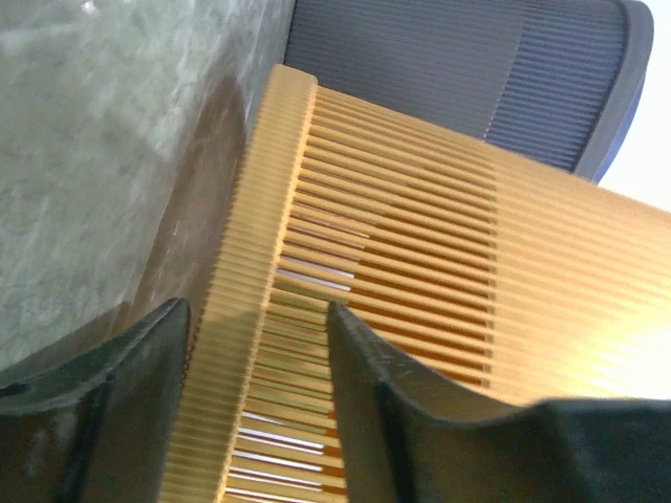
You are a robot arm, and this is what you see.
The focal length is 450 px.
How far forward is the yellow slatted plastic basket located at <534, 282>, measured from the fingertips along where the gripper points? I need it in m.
0.015m
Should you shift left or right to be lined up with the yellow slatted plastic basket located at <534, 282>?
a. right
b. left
a
